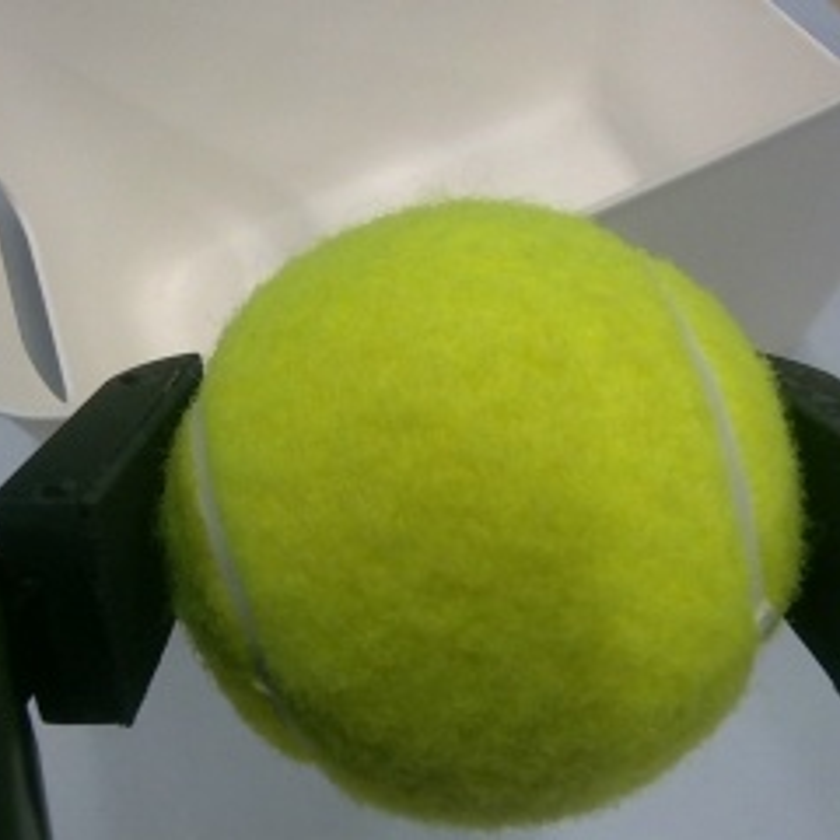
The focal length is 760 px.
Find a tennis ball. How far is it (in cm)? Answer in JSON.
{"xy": [484, 498], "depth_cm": 6.4}
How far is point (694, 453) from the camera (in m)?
0.07
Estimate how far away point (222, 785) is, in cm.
24.2
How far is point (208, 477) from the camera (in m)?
0.07
